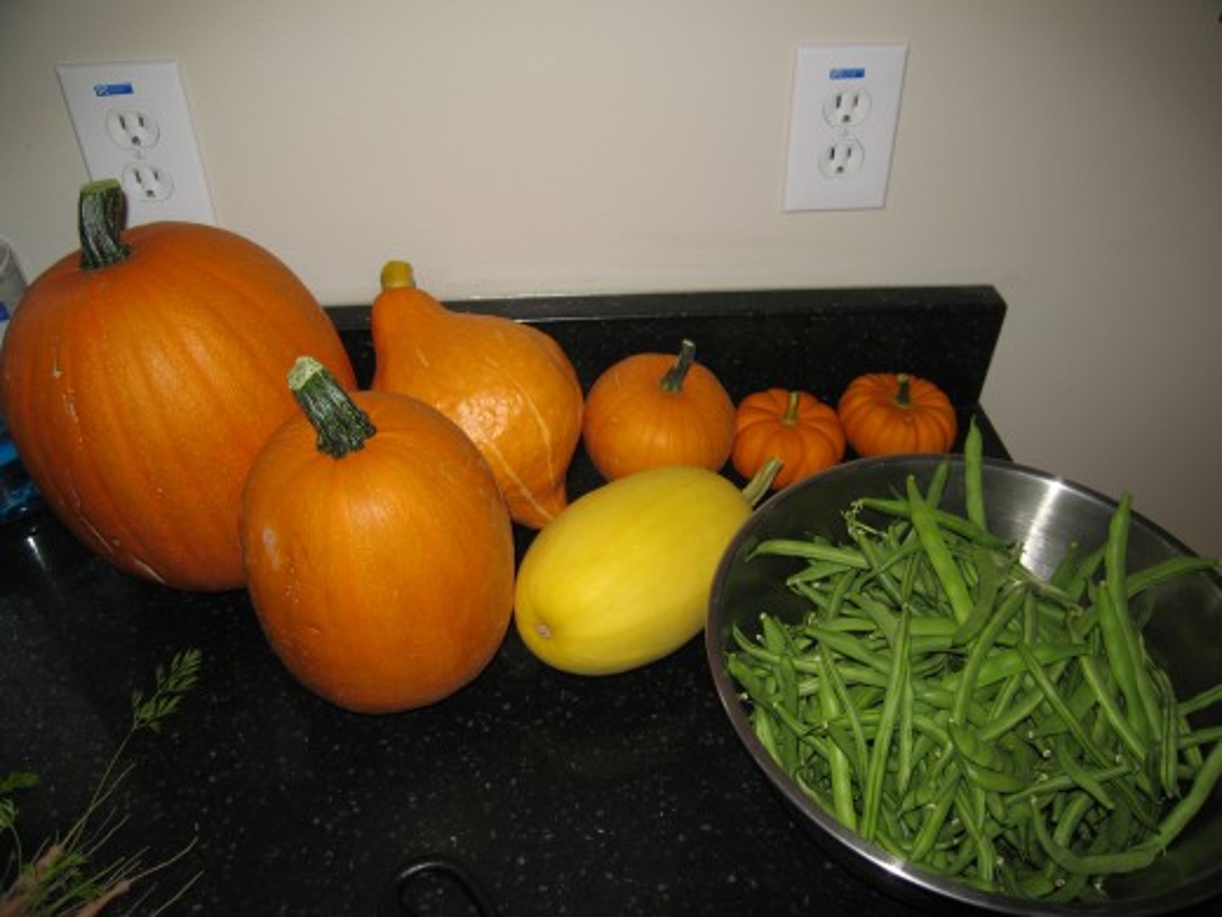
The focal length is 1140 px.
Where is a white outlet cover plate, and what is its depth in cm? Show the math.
Pixel: (840, 135)
Opposite edges: (823, 208), (861, 45)
Size in pixels = sqrt((861 - 823)^2 + (208 - 45)^2) = 167 px
Real size: about 11.1 cm
Distance from the camera = focal length * real size / size in pixels = 1140 * 11.1 / 167 = 75.8 cm
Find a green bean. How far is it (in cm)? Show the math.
Pixel: (1124, 619)
Opposite edges: (1122, 494), (1145, 734)
Size in pixels = sqrt((1145 - 1122)^2 + (734 - 494)^2) = 241 px
Real size: about 13.2 cm
Distance from the camera = focal length * real size / size in pixels = 1140 * 13.2 / 241 = 62.4 cm
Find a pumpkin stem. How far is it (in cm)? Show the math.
Pixel: (330, 407)
Opposite edges: (297, 360), (356, 450)
Size in pixels = sqrt((356 - 297)^2 + (450 - 360)^2) = 108 px
Real size: about 5.5 cm
Distance from the camera = focal length * real size / size in pixels = 1140 * 5.5 / 108 = 58.1 cm
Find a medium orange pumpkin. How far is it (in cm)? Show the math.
Pixel: (374, 546)
Opposite edges: (313, 363), (417, 706)
Size in pixels = sqrt((417 - 313)^2 + (706 - 363)^2) = 358 px
Real size: about 19.1 cm
Distance from the camera = focal length * real size / size in pixels = 1140 * 19.1 / 358 = 60.8 cm
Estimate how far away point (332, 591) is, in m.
0.595
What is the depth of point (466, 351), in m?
0.716
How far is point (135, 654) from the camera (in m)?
0.712
